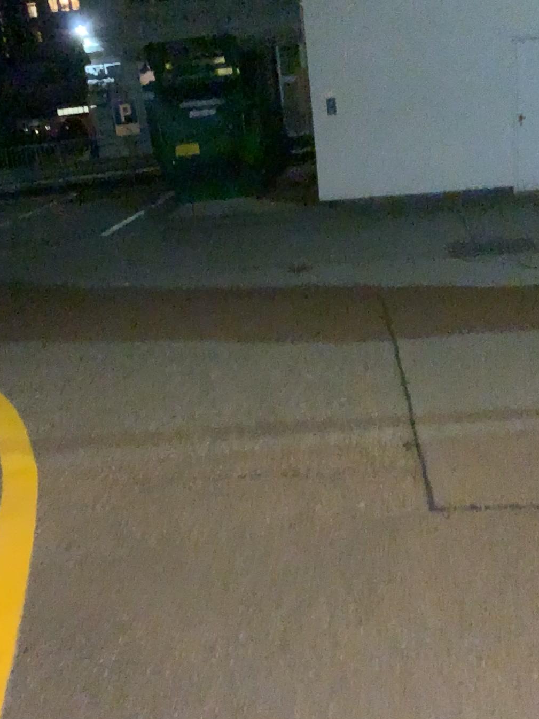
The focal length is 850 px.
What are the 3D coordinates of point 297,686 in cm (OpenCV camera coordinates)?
(7, 85, 217)

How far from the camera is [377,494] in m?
3.21

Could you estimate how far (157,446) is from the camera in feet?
13.1

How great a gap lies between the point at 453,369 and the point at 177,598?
2.52 m

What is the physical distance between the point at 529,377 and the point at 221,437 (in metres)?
1.64

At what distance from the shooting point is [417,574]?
8.60 feet

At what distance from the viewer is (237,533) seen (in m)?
3.02

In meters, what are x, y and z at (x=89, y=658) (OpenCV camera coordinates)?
(-0.51, 0.85, 2.40)

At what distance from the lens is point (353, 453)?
3626 millimetres

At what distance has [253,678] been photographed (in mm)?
2226

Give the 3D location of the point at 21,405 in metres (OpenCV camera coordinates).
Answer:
(-1.41, 0.26, 4.84)

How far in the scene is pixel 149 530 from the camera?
314 centimetres

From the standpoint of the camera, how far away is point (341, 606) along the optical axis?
2500 mm

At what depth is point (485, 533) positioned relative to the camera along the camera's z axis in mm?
2825
